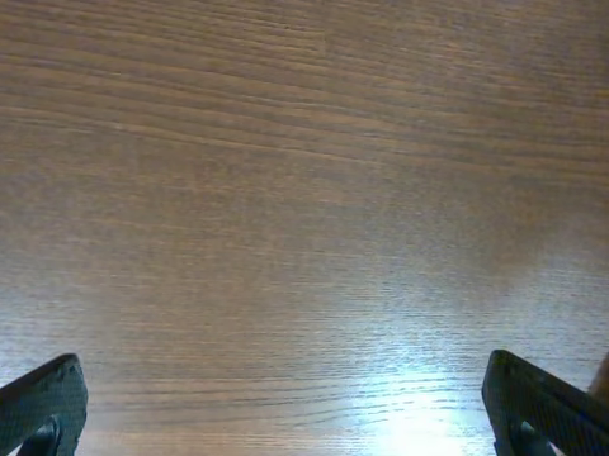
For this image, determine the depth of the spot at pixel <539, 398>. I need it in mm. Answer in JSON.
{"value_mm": 77}
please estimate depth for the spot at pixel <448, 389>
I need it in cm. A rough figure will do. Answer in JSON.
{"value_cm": 27}
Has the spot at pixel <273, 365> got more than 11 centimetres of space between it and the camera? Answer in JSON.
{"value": true}
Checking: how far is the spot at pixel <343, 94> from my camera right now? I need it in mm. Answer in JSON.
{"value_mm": 214}
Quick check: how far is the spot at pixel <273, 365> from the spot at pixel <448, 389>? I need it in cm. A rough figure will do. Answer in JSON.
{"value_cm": 12}
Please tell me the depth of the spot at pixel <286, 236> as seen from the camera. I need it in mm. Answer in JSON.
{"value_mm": 228}
